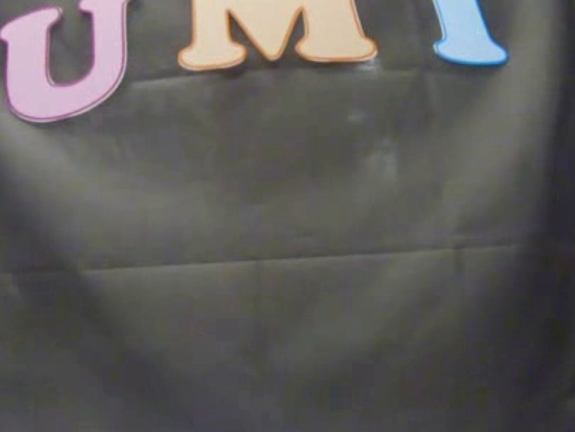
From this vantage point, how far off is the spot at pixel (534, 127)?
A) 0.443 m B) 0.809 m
B
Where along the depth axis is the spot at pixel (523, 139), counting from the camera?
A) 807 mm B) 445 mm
A
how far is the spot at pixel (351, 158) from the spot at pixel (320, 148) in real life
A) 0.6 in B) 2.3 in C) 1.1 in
B
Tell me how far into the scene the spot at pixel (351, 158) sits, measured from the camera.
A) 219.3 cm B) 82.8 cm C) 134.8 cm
B
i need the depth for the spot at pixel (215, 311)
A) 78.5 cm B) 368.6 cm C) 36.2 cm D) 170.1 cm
A
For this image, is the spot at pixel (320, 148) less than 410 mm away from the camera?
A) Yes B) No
B
